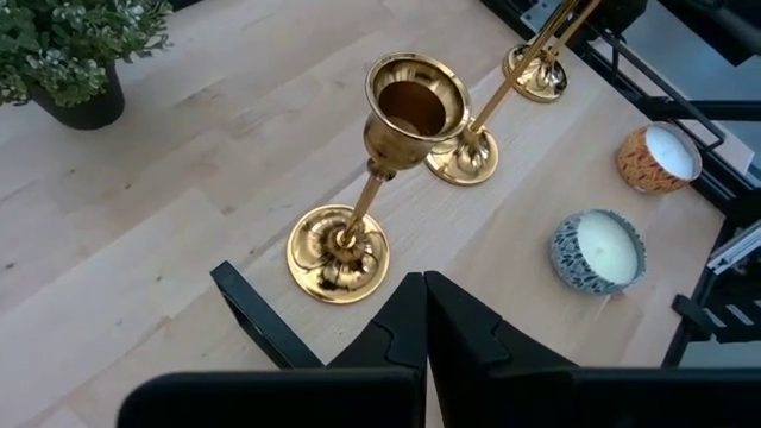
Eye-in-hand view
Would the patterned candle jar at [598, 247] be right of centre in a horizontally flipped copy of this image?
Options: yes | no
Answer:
no
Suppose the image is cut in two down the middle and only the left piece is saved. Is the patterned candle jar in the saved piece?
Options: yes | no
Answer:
no
